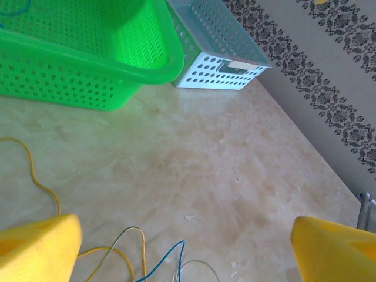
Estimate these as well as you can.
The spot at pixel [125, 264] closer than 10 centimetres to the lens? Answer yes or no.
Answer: no
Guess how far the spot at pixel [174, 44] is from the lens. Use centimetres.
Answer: 25.8 centimetres
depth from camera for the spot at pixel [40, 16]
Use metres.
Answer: 0.301 metres
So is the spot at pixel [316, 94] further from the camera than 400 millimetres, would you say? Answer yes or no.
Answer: yes
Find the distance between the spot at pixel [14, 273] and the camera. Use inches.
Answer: 2.4 inches
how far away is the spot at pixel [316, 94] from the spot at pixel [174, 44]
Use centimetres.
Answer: 49.1 centimetres
